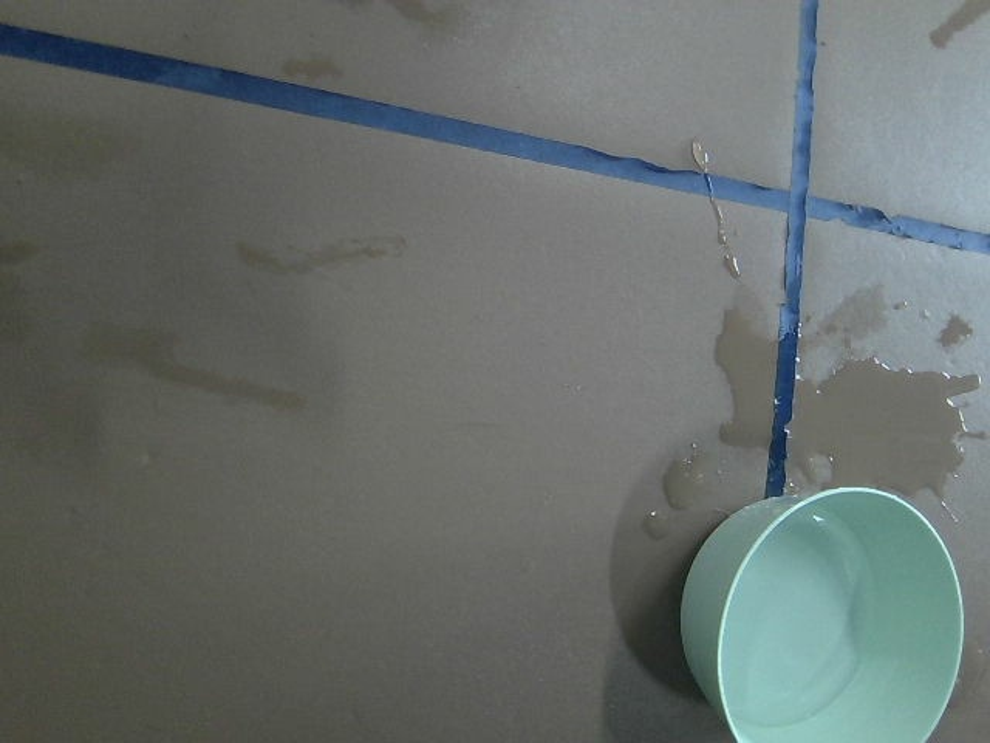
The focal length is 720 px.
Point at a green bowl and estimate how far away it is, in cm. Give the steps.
Location: (823, 602)
Endpoints: (681, 615), (962, 615)
Size in the image = 962 − 681 = 281 px
Actual size ≈ 11.8 cm
Distance from the camera = focal length × actual size ÷ size in the image = 720 × 11.8 ÷ 281 = 30.2 cm
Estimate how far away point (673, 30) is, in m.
0.309
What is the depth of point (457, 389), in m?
0.279
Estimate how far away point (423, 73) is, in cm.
27.6
